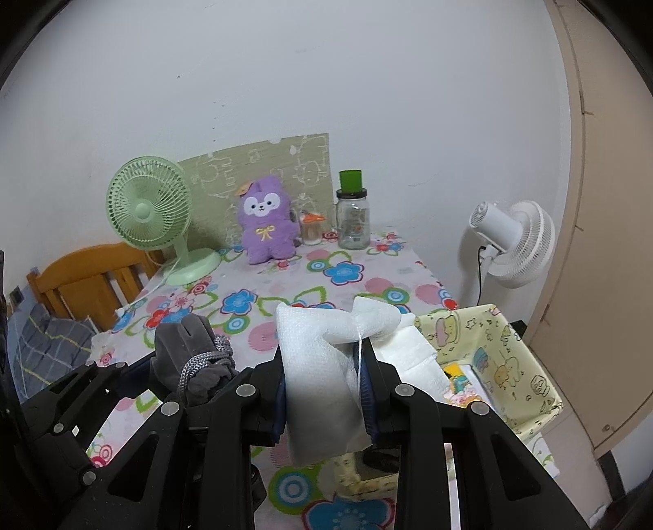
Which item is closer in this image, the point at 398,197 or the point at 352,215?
the point at 352,215

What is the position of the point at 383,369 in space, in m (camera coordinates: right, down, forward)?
(0.023, 0.035, 0.091)

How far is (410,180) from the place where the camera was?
2.165ft

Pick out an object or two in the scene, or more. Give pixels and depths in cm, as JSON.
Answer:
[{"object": "white cloth", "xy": [323, 367], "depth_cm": 9.3}, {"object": "floral table", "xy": [327, 277], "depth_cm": 50.4}, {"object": "yellow basket", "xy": [510, 363], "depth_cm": 19.3}]

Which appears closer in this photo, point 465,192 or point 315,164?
point 315,164

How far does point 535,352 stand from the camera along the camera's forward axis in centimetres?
98.1

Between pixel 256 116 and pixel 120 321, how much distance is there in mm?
601

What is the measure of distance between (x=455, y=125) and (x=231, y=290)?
76.2cm

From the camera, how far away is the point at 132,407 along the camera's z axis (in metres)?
0.255

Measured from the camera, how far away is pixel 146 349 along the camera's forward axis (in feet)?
1.178

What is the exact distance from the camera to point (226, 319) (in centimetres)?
42.1

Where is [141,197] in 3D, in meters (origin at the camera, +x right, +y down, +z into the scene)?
(-0.367, -0.163, 0.385)

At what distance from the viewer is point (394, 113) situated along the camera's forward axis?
1.826ft

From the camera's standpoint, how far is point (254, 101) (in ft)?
1.661

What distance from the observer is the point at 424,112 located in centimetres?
55.4

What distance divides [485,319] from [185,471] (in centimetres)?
29.7

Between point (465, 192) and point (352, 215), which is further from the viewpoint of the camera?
point (465, 192)

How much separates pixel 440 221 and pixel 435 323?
1.989 feet
